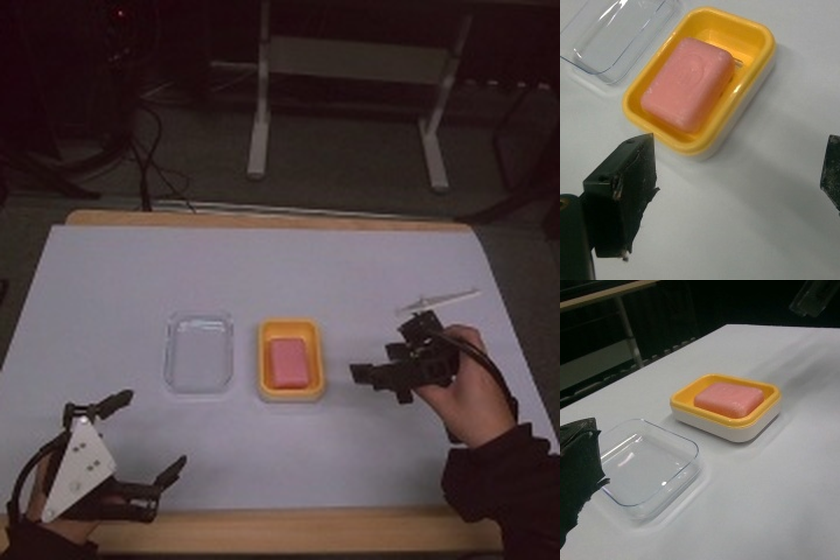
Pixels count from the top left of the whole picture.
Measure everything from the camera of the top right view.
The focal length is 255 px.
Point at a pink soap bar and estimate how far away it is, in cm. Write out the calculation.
Pixel: (690, 83)
Edge pixels: (660, 125), (716, 46)
Apparent span = √((716 - 660)² + (125 - 46)²) = 97 px
Real span ≈ 8.1 cm
Depth = focal length · real span / apparent span = 255 · 8.1 / 97 = 21.3 cm
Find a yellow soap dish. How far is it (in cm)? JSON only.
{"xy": [758, 40], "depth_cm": 22.0}
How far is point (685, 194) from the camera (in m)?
0.218
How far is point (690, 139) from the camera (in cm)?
20.5
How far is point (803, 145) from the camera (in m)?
0.209
